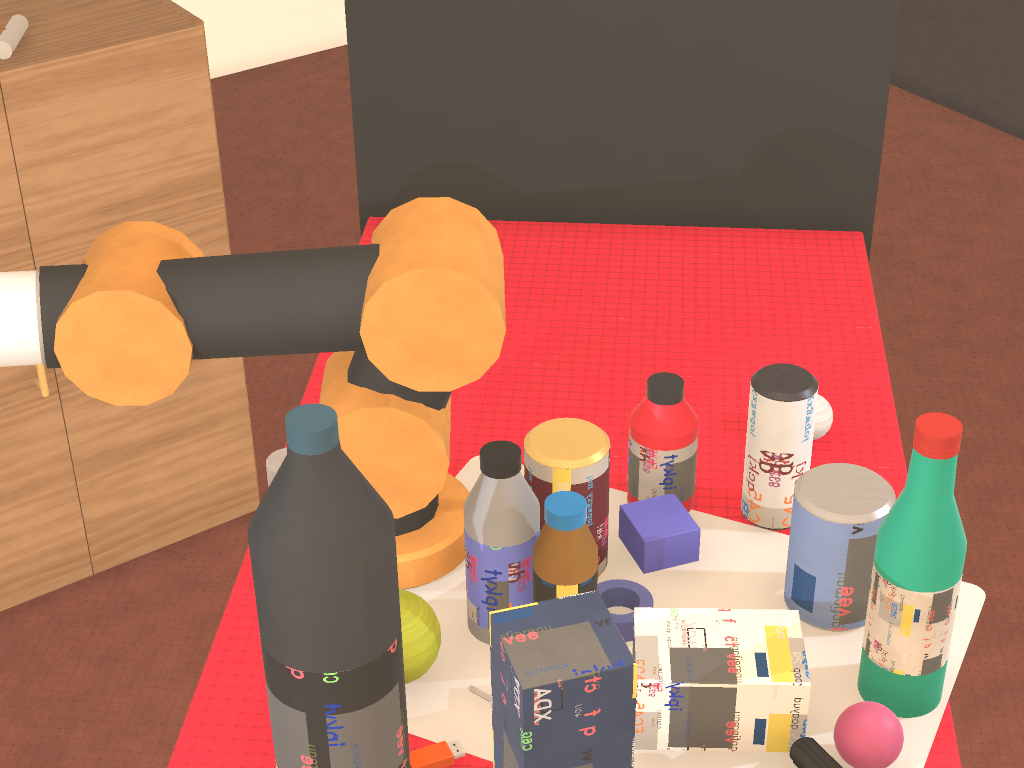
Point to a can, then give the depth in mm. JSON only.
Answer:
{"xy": [834, 544], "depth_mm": 1210}

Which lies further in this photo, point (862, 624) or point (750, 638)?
point (862, 624)

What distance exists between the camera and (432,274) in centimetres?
116.3

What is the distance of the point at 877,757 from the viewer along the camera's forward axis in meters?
1.111

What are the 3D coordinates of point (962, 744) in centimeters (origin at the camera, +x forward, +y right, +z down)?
(244.8, 66.5, 53.2)

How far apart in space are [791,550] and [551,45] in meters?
0.698

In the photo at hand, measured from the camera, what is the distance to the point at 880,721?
1.114 metres

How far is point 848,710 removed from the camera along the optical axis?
44.43 inches

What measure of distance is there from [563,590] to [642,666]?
0.279ft

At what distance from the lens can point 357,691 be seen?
1.014m

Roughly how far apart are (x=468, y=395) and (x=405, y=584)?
288mm

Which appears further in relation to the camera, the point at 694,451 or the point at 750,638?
the point at 694,451

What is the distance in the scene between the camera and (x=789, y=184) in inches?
70.42

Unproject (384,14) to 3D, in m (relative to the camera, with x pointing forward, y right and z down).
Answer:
(1.728, -0.133, -0.385)

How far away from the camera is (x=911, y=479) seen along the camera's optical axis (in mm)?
1098

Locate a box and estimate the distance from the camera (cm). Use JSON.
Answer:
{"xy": [719, 679], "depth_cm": 112.3}

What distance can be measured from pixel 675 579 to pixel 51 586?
1716 mm

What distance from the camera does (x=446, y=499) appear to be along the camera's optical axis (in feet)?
4.422

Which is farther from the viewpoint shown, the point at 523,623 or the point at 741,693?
the point at 741,693
